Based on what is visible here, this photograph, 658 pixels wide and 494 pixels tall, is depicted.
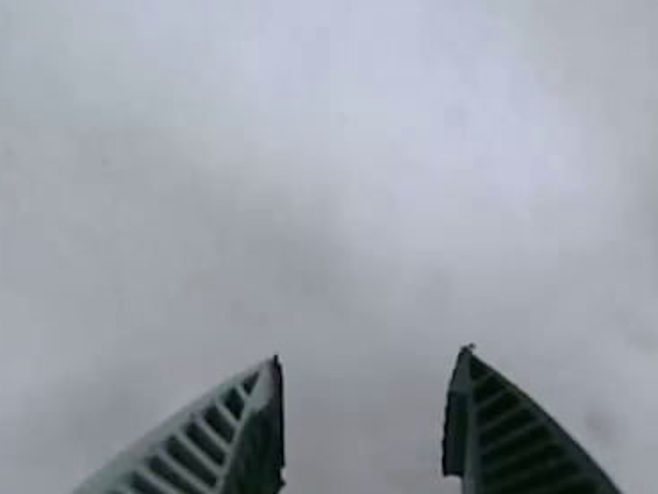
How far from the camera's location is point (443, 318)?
0.165 metres

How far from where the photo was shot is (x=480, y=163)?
0.163 metres

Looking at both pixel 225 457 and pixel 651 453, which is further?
pixel 651 453

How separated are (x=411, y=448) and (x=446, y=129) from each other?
2.54 inches

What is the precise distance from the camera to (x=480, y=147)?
0.535ft

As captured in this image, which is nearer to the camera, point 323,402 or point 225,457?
point 225,457

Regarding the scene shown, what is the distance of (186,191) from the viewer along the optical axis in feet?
0.559

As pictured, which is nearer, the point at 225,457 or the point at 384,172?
the point at 225,457

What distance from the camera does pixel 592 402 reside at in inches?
6.52

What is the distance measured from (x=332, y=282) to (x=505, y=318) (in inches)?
1.44

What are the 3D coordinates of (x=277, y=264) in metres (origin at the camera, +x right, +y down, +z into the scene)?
(-0.011, 0.004, 0.167)

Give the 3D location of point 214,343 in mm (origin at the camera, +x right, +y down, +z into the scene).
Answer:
(-24, 20, 167)

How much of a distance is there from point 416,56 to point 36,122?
8.2cm

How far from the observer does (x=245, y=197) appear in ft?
0.556

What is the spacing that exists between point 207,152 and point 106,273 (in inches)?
1.31

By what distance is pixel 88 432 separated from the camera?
0.544 feet

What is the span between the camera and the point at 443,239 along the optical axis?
0.166 metres

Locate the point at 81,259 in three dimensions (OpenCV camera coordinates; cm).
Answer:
(-5.2, 0.3, 17.0)

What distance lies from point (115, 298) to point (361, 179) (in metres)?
0.057

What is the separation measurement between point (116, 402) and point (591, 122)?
0.368 ft

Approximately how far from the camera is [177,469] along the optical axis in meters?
0.102
